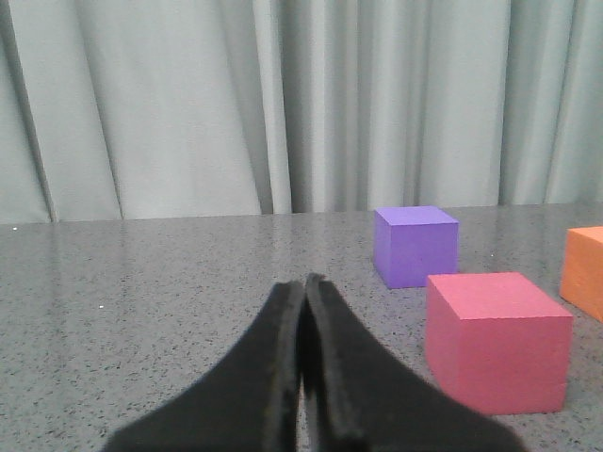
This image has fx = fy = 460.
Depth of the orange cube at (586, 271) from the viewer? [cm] That's 36.2cm.
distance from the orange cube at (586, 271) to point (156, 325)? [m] It's about 0.336m.
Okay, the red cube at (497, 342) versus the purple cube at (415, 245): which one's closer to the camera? The red cube is the nearer one.
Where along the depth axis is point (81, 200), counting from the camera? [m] It's roughly 0.653m from the lens.
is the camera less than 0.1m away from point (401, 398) Yes
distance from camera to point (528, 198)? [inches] Point (528, 198) sits about 27.3in away.
